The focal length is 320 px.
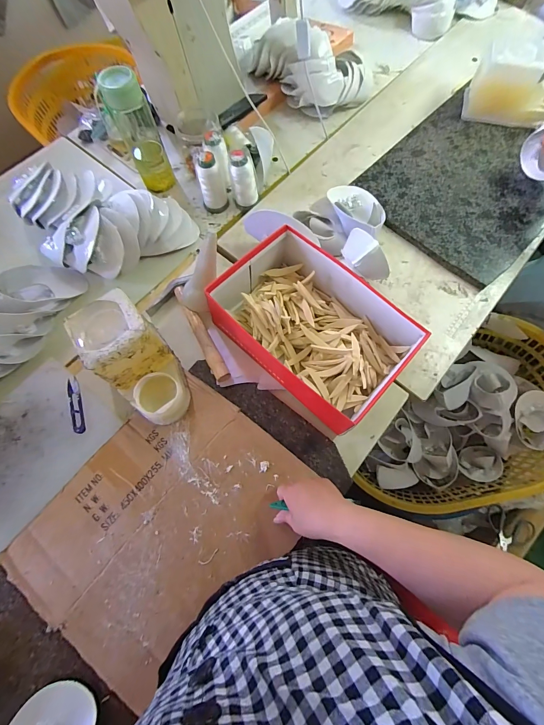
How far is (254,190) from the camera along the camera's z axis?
722 millimetres

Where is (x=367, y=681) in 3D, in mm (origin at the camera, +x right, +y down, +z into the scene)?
(56, 188, 183)

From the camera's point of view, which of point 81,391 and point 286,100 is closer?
point 81,391

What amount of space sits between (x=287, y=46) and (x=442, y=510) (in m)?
1.20

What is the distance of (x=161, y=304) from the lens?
65.0 centimetres

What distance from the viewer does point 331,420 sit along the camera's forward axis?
0.56 metres

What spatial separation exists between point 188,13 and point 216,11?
2.69 inches

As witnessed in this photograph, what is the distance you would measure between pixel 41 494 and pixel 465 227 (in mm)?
959

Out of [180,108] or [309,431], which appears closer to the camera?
[309,431]

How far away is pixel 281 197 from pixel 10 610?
88.2 cm

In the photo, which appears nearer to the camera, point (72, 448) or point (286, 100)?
point (72, 448)

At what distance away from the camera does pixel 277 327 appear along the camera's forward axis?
0.55 meters

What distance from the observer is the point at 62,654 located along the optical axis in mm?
456

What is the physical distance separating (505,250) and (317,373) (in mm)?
509

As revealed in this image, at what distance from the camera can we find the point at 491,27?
93.5 cm

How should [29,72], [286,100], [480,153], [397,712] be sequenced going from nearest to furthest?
1. [397,712]
2. [480,153]
3. [286,100]
4. [29,72]

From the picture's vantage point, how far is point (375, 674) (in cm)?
18.3

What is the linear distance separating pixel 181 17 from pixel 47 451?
0.88 m

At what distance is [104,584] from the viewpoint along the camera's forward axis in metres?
0.47

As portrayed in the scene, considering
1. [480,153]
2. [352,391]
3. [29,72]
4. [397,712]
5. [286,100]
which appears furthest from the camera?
[29,72]

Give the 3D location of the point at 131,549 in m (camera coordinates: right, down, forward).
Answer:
(-0.211, 0.282, 0.482)

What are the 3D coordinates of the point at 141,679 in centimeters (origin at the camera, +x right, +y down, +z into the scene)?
(-17.8, 43.4, 43.4)

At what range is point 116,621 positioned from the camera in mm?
456
